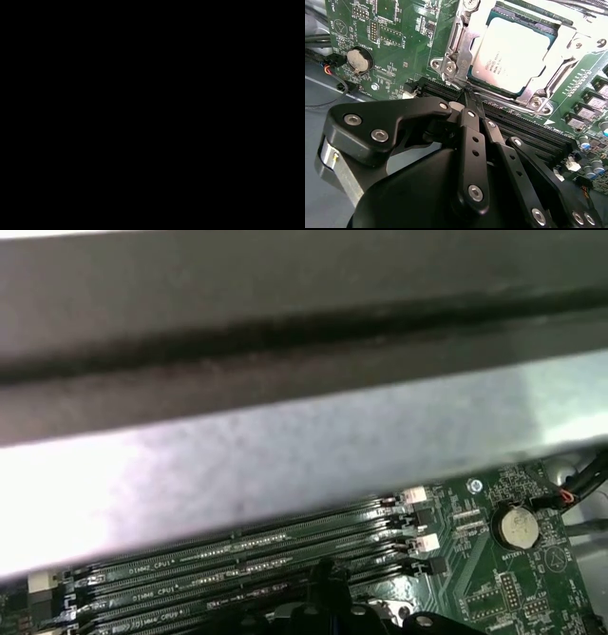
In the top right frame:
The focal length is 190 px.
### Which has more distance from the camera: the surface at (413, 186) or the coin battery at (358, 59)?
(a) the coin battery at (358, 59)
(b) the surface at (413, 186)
a

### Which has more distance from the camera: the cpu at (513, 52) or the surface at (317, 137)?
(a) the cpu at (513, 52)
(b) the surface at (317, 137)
b

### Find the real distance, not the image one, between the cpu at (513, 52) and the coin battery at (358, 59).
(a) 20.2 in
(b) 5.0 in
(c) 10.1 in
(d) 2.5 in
b

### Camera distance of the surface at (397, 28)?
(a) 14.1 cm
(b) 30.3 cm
a

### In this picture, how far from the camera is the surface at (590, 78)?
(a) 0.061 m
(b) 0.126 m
b

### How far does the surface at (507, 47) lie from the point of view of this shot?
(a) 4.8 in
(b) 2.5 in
a

